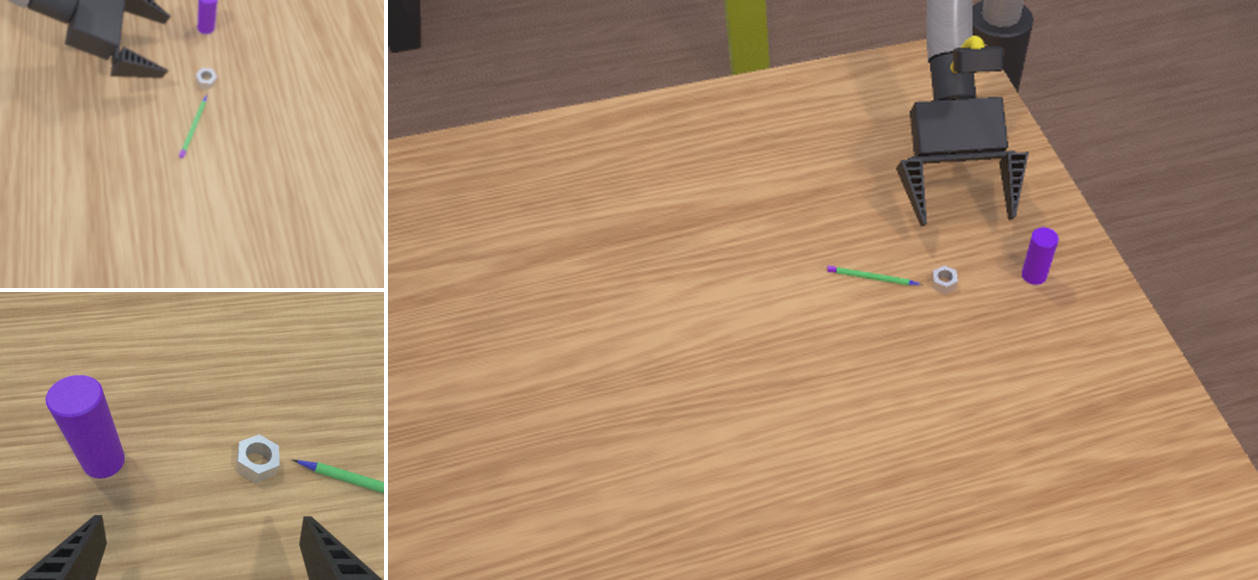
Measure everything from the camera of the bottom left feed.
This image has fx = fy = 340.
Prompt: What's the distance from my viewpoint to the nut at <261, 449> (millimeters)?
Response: The range from the camera to the nut at <261, 449> is 222 mm.

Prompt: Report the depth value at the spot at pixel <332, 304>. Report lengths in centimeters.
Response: The depth of the spot at pixel <332, 304> is 32.4 cm.

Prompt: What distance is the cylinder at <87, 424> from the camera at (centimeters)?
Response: The cylinder at <87, 424> appears at a camera distance of 17.2 cm.

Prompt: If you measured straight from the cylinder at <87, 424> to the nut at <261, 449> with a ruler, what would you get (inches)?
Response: The vector from the cylinder at <87, 424> to the nut at <261, 449> has a length of 4.4 in.

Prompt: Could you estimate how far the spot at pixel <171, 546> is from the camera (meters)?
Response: In camera coordinates, the spot at pixel <171, 546> has a depth of 0.192 m.

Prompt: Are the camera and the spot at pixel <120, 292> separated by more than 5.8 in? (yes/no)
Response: Yes

